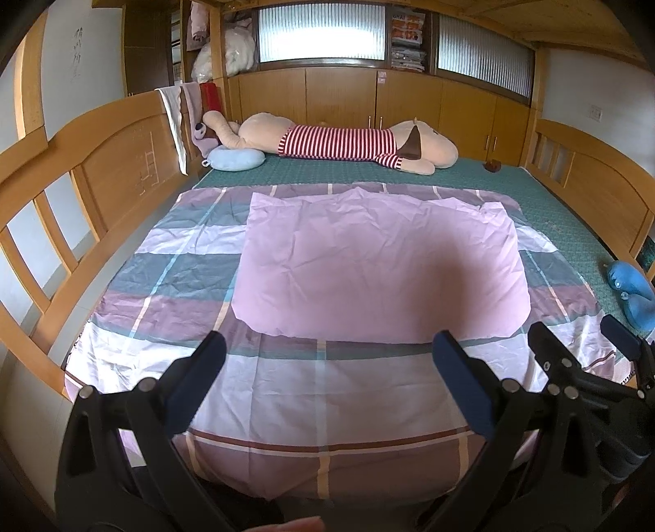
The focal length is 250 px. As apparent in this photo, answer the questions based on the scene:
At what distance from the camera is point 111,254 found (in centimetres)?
56.2

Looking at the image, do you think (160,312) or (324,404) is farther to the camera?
(160,312)

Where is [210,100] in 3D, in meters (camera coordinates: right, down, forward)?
(-0.597, -0.816, 0.986)

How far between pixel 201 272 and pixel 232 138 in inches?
31.46

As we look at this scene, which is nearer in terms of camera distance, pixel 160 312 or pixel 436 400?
pixel 436 400

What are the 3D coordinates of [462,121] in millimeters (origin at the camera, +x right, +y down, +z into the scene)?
(834, -866, 1221)

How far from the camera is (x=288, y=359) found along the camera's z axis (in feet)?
1.317

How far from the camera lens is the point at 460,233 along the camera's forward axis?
43.0 centimetres

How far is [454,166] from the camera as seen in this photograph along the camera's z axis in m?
1.189

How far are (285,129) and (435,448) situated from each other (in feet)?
4.167

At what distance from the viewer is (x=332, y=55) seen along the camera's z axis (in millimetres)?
1101

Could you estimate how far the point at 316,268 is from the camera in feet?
1.357

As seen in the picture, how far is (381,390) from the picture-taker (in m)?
0.356

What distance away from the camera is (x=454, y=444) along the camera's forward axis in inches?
10.60

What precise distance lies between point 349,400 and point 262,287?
23.1cm

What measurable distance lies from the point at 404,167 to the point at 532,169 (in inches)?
43.30

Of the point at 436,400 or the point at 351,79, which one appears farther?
the point at 351,79
